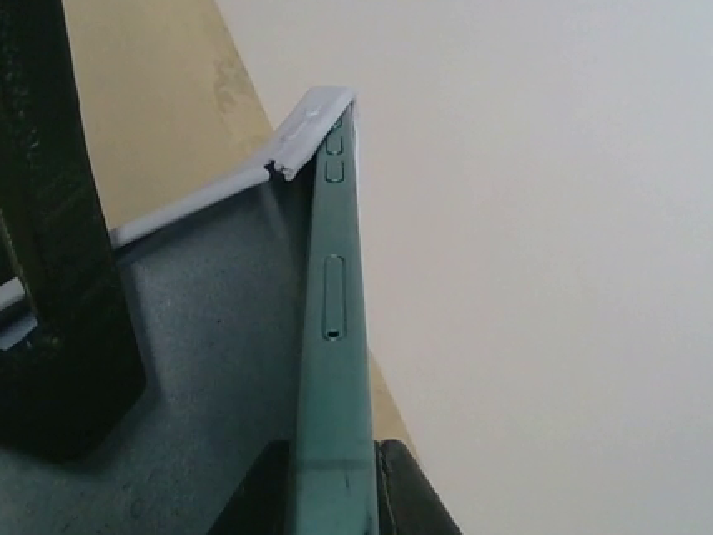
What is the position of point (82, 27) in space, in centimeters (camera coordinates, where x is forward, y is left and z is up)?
(44.7, 19.4, 17.0)

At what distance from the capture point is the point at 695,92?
413 millimetres

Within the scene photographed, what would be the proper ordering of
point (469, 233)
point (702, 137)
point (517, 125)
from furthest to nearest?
point (469, 233) → point (517, 125) → point (702, 137)

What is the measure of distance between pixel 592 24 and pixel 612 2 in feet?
0.06

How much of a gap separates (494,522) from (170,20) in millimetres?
501

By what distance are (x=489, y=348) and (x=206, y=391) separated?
1.474 ft

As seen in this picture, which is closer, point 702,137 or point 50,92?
point 50,92

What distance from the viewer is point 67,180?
74mm

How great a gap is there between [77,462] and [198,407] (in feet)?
0.06

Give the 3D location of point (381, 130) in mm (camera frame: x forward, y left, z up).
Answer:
(533, -20, 113)

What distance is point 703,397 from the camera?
450 mm

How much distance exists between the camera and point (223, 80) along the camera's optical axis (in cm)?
55.5

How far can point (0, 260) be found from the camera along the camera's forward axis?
0.09 meters

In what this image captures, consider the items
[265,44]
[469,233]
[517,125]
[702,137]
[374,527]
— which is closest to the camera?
[374,527]

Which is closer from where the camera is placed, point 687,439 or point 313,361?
point 313,361

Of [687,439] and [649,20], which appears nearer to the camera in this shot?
[649,20]

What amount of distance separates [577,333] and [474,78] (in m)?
0.20

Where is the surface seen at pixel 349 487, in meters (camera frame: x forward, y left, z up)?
(0.071, 0.001, -0.024)

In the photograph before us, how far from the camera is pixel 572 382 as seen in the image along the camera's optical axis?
495 millimetres

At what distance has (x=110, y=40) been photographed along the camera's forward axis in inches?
18.31

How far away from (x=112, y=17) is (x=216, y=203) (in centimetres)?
44.7

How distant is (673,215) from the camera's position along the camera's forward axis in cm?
43.5

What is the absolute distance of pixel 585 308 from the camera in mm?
479
